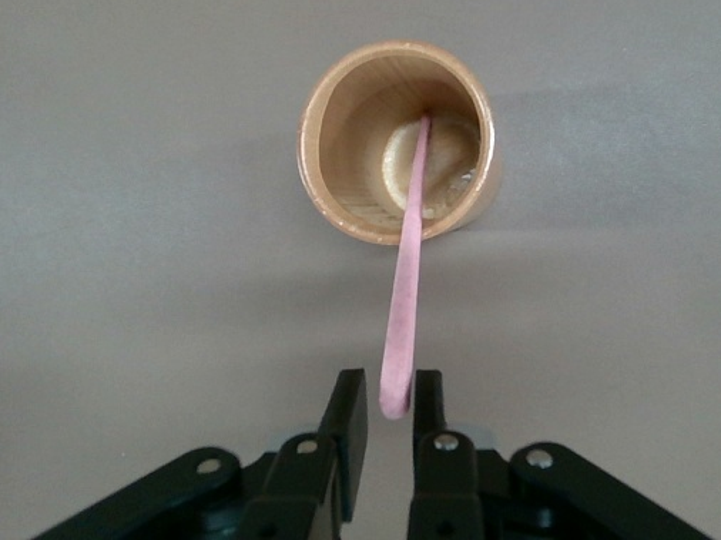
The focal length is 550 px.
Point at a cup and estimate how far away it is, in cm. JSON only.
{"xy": [366, 106], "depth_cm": 28.3}
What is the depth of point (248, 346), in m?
0.365
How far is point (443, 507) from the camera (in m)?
0.090
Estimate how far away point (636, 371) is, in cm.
32.6
